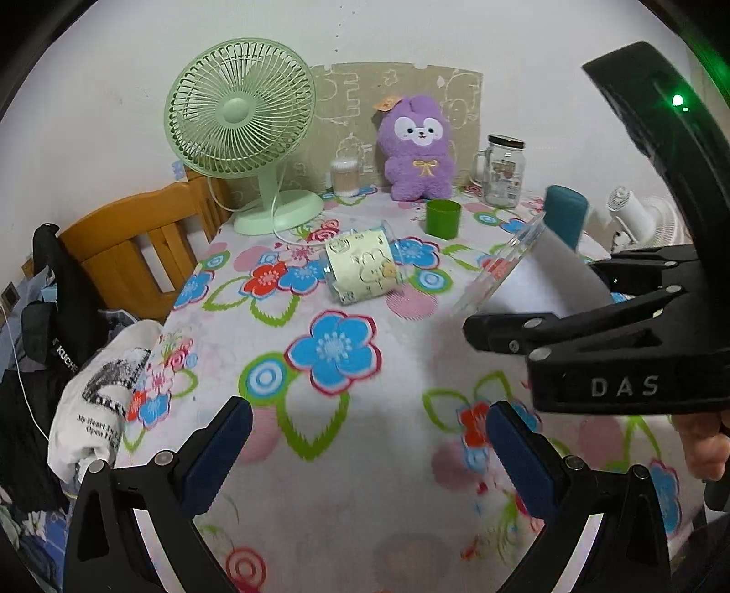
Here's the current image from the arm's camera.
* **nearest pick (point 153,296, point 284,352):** point 284,352
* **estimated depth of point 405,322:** 26 cm
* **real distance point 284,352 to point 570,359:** 23 cm
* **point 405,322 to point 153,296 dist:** 74 cm
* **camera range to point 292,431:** 19 cm
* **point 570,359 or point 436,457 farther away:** point 436,457
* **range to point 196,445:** 7 cm
